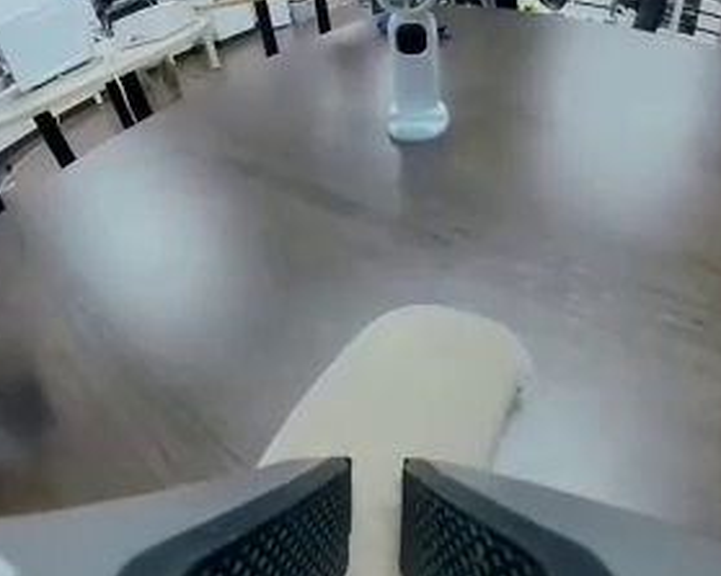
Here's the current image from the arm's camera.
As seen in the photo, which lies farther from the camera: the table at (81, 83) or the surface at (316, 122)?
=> The table at (81, 83), it's more distant.
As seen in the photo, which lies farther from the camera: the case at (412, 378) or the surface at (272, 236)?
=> The surface at (272, 236), it's more distant.
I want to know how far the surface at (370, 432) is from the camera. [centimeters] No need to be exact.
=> The surface at (370, 432) sits about 13 cm away.
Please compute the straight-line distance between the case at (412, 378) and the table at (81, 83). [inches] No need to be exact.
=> Roughly 54 in in a straight line.
